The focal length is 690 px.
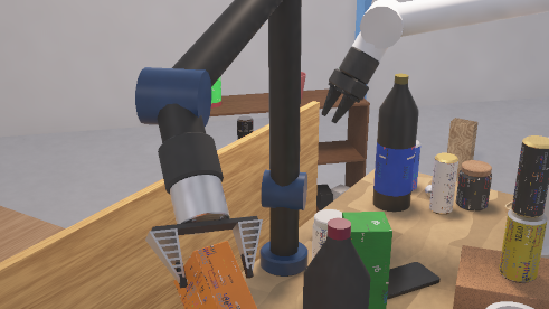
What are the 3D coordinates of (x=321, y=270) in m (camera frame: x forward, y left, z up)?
(0.878, -0.060, -0.147)

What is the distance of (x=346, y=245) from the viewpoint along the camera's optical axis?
2.869 feet

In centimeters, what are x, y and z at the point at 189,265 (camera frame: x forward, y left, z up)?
(76.2, 9.3, -12.2)

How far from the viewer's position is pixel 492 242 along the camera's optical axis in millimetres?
1464

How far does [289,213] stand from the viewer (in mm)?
1305

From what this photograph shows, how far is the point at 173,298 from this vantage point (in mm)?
1522

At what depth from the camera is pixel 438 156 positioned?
1.556 m

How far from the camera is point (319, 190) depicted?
2392 millimetres

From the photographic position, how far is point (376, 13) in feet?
4.416

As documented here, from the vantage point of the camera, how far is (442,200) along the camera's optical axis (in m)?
1.566

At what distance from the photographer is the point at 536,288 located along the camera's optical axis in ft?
3.922

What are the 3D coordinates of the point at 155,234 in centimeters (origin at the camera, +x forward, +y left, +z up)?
(78.1, 13.3, -9.0)
